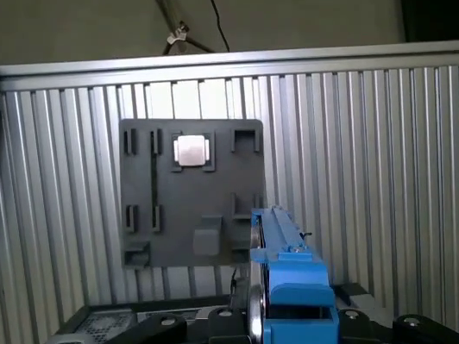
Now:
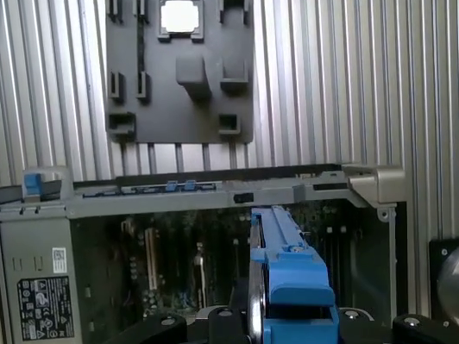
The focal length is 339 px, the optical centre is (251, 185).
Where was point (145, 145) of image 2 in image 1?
[159, 268]
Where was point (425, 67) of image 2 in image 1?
[431, 188]
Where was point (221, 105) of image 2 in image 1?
[232, 232]
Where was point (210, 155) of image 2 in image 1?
[222, 276]
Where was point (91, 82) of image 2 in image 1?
[106, 209]
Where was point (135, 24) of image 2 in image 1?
[148, 160]
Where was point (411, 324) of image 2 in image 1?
on the gripper
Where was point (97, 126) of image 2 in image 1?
[111, 251]
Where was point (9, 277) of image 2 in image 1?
out of view
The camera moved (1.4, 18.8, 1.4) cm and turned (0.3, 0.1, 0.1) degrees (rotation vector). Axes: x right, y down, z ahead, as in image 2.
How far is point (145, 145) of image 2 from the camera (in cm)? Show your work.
Same point in image 1: (159, 268)
Lens distortion: small
With the camera's turn undone = (159, 268) rotated by (-0.3, -0.1, -0.1) degrees = (158, 270)
Disparity in y = 270 - 145 = 125 px
Pixels from centre = 270 - 185 = 85 px
Depth = (focal length * move down - pixels from centre * move ahead) / disparity = (339 * 18.8 - 85 * 1.4) / 125 = (6373.2 - 119) / 125 = 6254.2 / 125 = 50.0 cm
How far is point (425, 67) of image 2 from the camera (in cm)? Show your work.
Same point in image 1: (431, 188)
Lens distortion: small
With the camera's turn undone = (431, 188) rotated by (-0.3, -0.1, -0.1) degrees = (430, 189)
Disparity in y = 189 - 67 = 122 px
Pixels from centre = 189 - 185 = 4 px
Depth = (focal length * move down - pixels from centre * move ahead) / disparity = (339 * 18.8 - 4 * 1.4) / 122 = (6373.2 - 5.6) / 122 = 6367.6 / 122 = 52.2 cm
